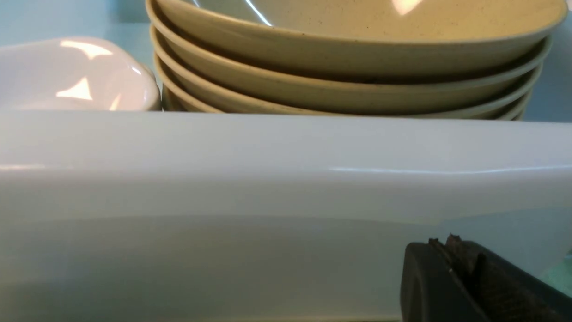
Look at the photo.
How far away from the viewer does the bowls @ (x=355, y=42) sit?
About 6.4 inches
depth from camera for the white plate @ (x=70, y=76)
About 10.2 inches
Please determine how far apart the box wall @ (x=263, y=180) and the white plate @ (x=70, y=76) are.
About 7.4 inches
What's the additional depth of the spot at (x=391, y=234) compared with the box wall @ (x=263, y=180)?
About 0.9 inches
Please determine whether the spot at (x=276, y=228) is closer to the camera than the spot at (x=341, y=68).
Yes
Which one is deeper in the image, the spot at (x=346, y=51) or the spot at (x=319, y=146)?
The spot at (x=346, y=51)
Between the bowls @ (x=355, y=42) and the spot at (x=391, y=234), how far is it?
About 2.9 inches
